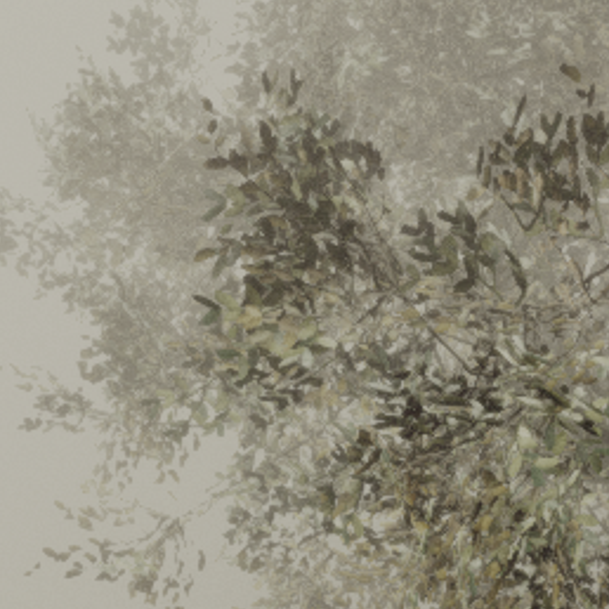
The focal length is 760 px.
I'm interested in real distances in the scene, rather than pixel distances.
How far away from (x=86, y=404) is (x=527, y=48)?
237 inches

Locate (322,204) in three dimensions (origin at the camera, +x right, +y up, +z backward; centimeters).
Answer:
(12, 55, -431)

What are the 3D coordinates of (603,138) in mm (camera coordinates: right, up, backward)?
(1729, 947, -4280)

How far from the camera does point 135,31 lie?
34.3 feet

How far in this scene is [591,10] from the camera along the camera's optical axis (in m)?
7.44

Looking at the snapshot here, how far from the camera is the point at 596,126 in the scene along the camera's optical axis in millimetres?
4247

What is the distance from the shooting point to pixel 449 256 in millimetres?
4648

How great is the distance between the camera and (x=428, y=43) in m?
8.11

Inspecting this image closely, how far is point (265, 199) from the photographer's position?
15.3 ft

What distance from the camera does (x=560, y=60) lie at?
7.87 m

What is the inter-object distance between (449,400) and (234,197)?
1795 mm

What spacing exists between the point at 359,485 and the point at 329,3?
622cm

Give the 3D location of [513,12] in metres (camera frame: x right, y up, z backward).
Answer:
(2.32, 3.15, -8.32)

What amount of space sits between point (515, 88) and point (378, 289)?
7030mm

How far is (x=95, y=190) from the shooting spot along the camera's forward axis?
934 cm

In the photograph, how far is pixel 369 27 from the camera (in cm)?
904

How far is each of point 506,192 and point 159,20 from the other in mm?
4871

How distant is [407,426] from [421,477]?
80 centimetres
